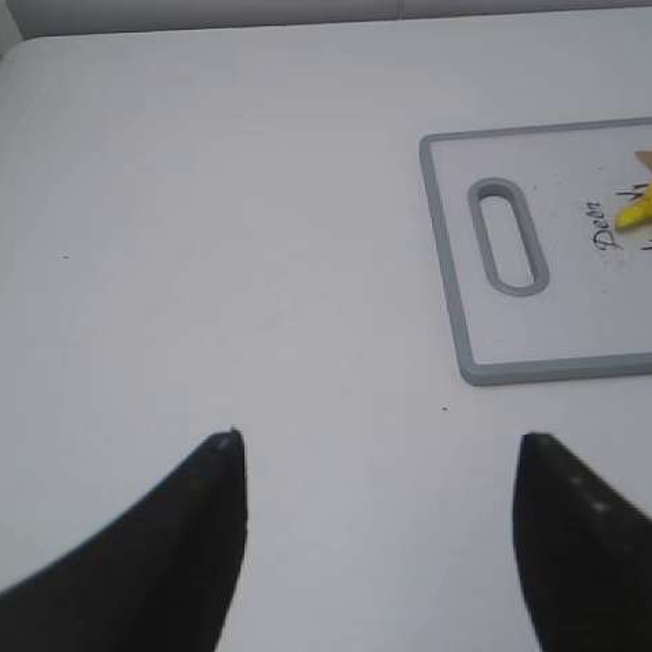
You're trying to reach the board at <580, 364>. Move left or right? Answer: right
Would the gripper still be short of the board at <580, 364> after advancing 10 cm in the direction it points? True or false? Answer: True.
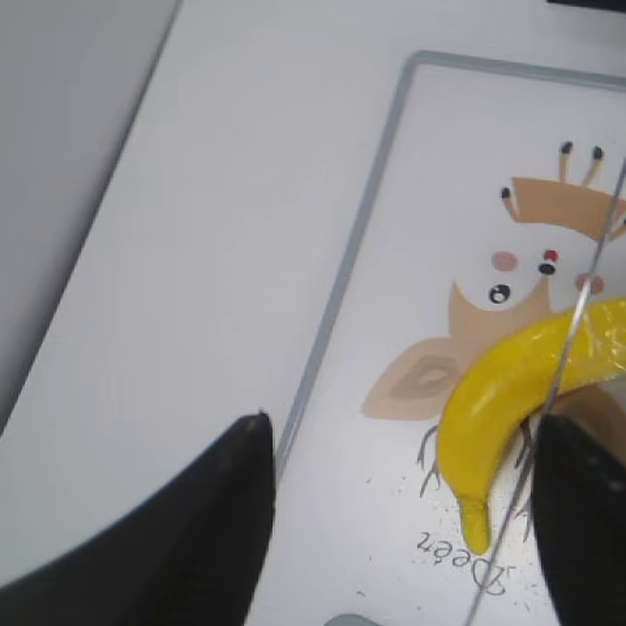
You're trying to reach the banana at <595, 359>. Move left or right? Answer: right
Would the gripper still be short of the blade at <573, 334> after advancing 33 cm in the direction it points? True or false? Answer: False.
